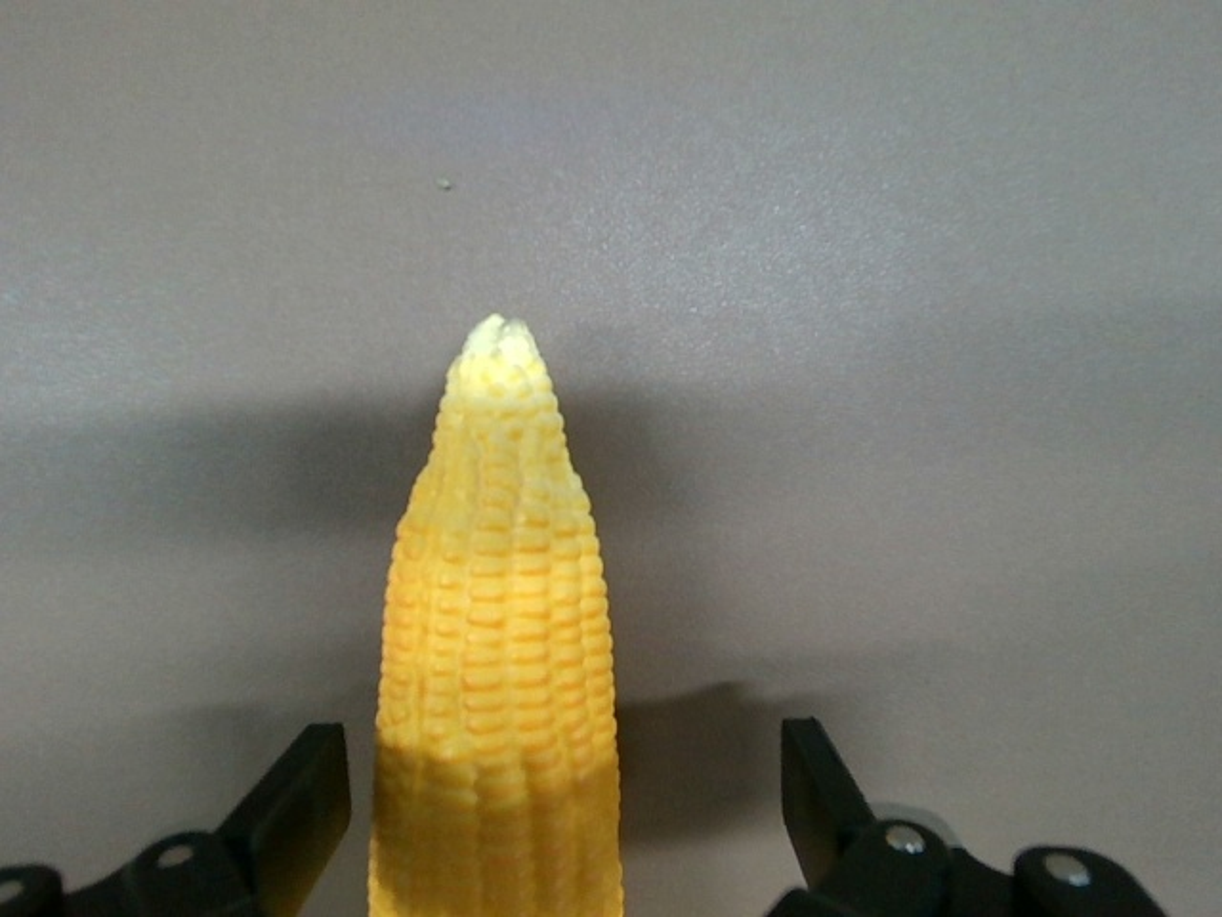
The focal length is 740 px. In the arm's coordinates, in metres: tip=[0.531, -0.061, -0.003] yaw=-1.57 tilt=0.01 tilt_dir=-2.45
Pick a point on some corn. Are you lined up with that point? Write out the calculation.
Corn: pixel (499, 631)
Going straight down, the gripper lands at: (567, 730)
Gap right in the image ≈ -0.008 m
Gap up in the image ≈ 0.037 m
Image right, in the arm's axes = (cos(yaw), sin(yaw)) = (cos(-1.57), sin(-1.57)) = (0.001, -1.000)
Image up, in the arm's axes = (-sin(yaw), cos(yaw)) = (1.000, 0.001)
Move = gap right * image right + gap up * image up = -0.008 * (0.001, -1.000) + 0.037 * (1.000, 0.001) = (0.037, 0.008) m
Goal = tip + move = (0.531, -0.061) + (0.037, 0.008) = (0.568, -0.053) m
Length of the move = sqrt(0.037^2 + 0.008^2) = 0.038 m
Lined up (within 0.02 m)? 0.038 >= 0.02, so no
